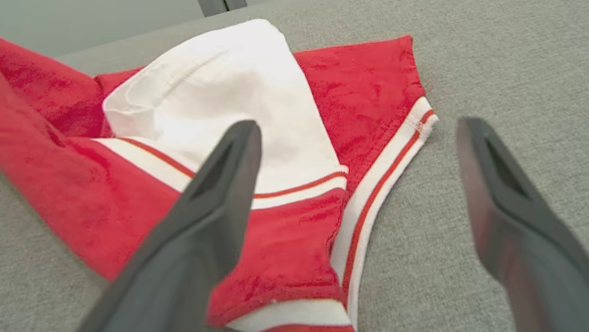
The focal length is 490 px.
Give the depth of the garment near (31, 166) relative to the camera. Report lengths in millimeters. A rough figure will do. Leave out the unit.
253
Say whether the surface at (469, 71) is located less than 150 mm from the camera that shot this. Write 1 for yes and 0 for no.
0
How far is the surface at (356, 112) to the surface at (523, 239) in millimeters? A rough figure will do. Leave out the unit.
208
